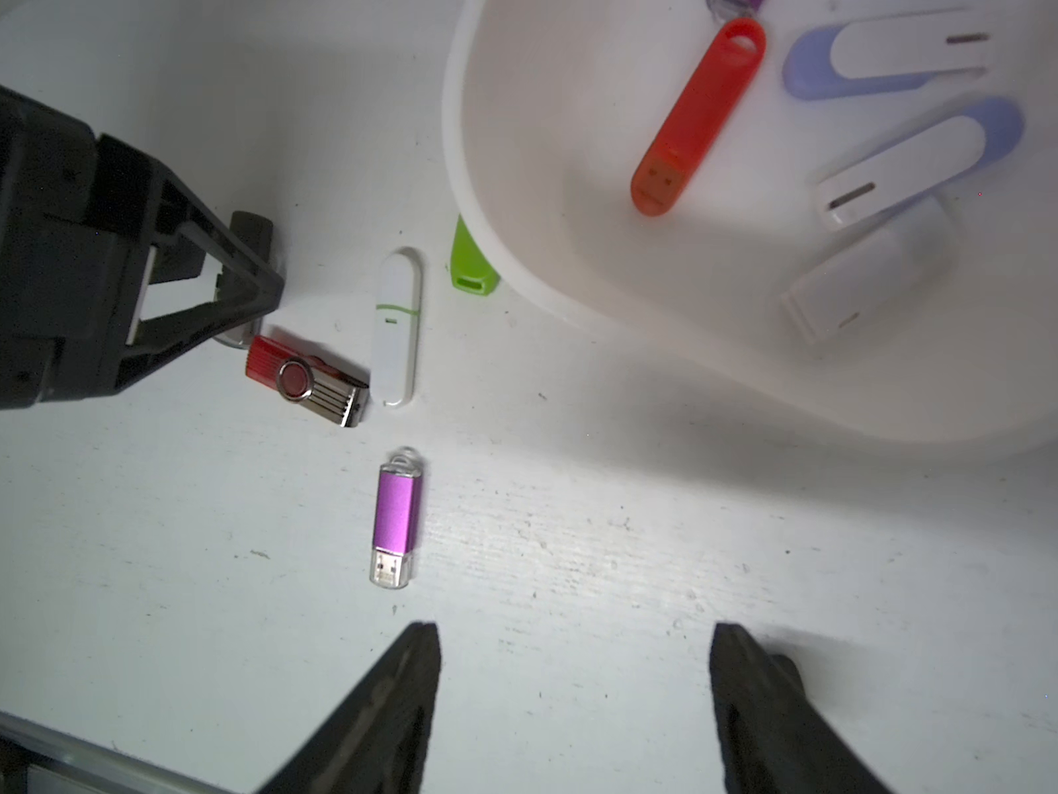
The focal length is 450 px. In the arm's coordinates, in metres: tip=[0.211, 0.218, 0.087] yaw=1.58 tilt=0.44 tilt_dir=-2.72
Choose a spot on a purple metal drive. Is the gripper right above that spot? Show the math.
Purple metal drive: pixel (401, 472)
Spot straight below the gripper: (599, 522)
Offset right in the image ≈ -0.083 m
Offset up in the image ≈ 0.015 m
Image right, in the arm's axes = (cos(yaw), sin(yaw)) = (cos(1.58), sin(1.58)) = (-0.009, 1.000)
Image up, in the arm's axes = (-sin(yaw), cos(yaw)) = (-1.000, -0.009)
Move = offset right × image right + offset up × image up = -0.083 × (-0.009, 1.000) + 0.015 × (-1.000, -0.009) = (-0.014, -0.083) m
Goal = tip + move = (0.211, 0.218) + (-0.014, -0.083) = (0.197, 0.135) m
Distance to move = √((-0.014)² + (-0.083)²) = 0.084 m
Lined up (within 0.02 m)? 0.084 ≥ 0.02, so no
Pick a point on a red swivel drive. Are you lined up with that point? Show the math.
Red swivel drive: pixel (723, 75)
Spot straight below the gripper: (599, 522)
Offset right in the image ≈ 0.039 m
Offset up in the image ≈ 0.148 m
Image right, in the arm's axes = (cos(yaw), sin(yaw)) = (cos(1.58), sin(1.58)) = (-0.009, 1.000)
Image up, in the arm's axes = (-sin(yaw), cos(yaw)) = (-1.000, -0.009)
Move = offset right × image right + offset up × image up = 0.039 × (-0.009, 1.000) + 0.148 × (-1.000, -0.009) = (-0.148, 0.038) m
Goal = tip + move = (0.211, 0.218) + (-0.148, 0.038) = (0.063, 0.256) m
Distance to move = √((-0.148)² + 0.038²) = 0.153 m
Lined up (within 0.02 m)? 0.153 ≥ 0.02, so no
